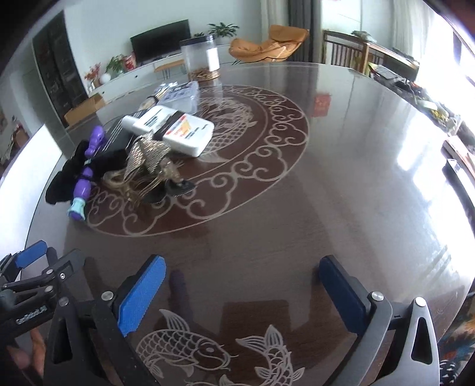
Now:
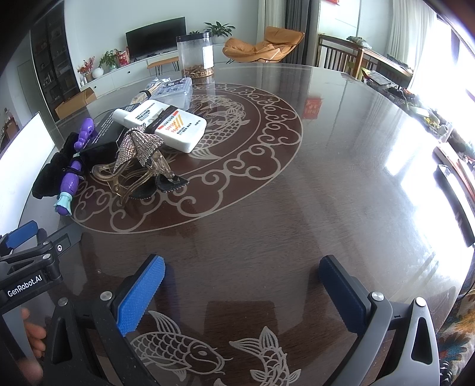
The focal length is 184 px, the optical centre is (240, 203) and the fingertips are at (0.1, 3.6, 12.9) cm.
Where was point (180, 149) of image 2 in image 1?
[188, 153]
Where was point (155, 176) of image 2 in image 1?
[164, 180]
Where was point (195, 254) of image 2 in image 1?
[204, 255]
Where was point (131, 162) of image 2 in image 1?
[141, 168]
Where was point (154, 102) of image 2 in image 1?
[161, 108]
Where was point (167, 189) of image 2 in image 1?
[176, 194]
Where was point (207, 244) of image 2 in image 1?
[216, 245]
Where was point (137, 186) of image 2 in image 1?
[147, 191]
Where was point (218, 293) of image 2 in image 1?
[227, 293]
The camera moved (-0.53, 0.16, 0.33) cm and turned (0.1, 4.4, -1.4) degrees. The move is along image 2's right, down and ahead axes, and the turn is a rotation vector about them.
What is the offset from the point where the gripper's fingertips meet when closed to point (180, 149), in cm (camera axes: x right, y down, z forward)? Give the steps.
Match in image 1: (188, 153)
Lens distortion: small
Corrected for the turn = (188, 153) rotated by (-0.1, -4.4, 1.4) degrees = (174, 151)
Parallax in x = 174 - 180 = -6 px, too small to triangulate
Depth ~ 18.1 cm
Right of the camera ~ -6.3 cm
Down from the camera ~ -5.7 cm
Offset = (right, down, depth) - fingertips = (-6.3, -5.7, 18.1) - (0.1, 3.6, 12.9) = (-6.4, -9.3, 5.2) cm
Between the fingers? no
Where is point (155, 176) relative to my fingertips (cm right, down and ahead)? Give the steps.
Match in image 1: (164, 180)
Lens distortion: small
Corrected for the turn = (164, 180) rotated by (-0.1, -4.4, 1.4) degrees = (148, 177)
Parallax in x = 148 - 155 = -7 px, too small to triangulate
Depth ~ 14.0 cm
Right of the camera ~ -7.1 cm
Down from the camera ~ -2.3 cm
Offset = (right, down, depth) - fingertips = (-7.1, -2.3, 14.0) - (0.1, 3.6, 12.9) = (-7.2, -5.9, 1.1) cm
Between the fingers? no
